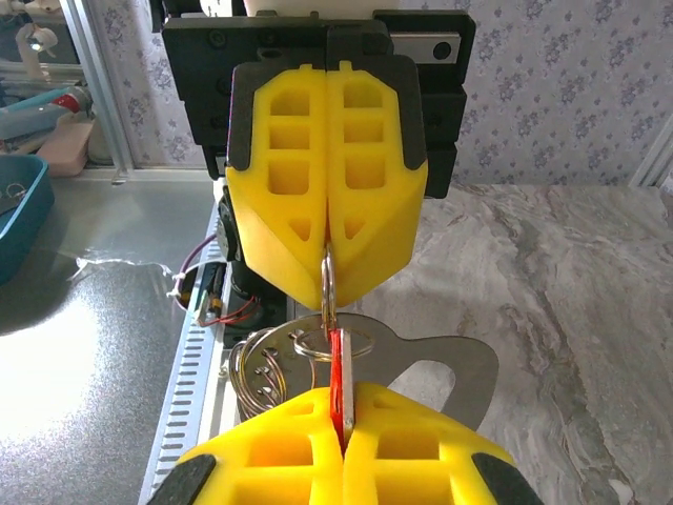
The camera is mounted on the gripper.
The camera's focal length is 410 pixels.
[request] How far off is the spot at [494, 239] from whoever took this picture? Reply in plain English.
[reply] Around 63.6 cm.
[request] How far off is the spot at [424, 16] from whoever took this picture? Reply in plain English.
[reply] Around 13.7 cm.
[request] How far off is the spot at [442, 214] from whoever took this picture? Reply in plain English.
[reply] Around 67.8 cm.
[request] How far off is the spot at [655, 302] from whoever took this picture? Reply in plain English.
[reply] Around 55.0 cm.
